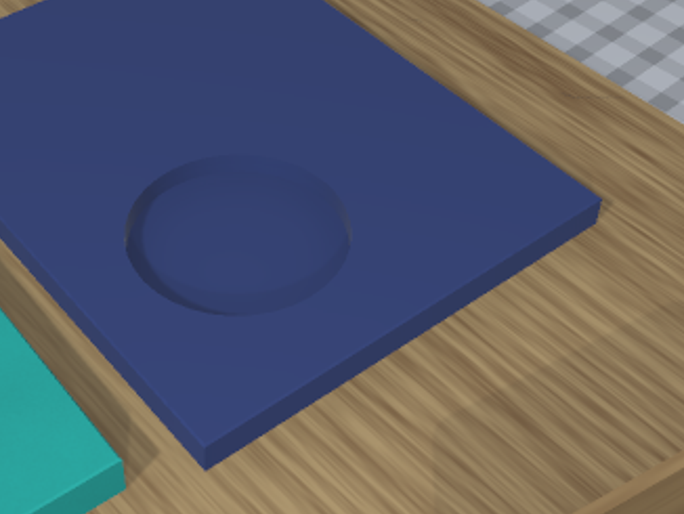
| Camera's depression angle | 46° |
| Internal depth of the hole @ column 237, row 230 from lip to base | 6mm |
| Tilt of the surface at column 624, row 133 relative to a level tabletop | 0° |
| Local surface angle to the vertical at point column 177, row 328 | 90° |
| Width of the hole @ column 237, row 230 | 53mm |
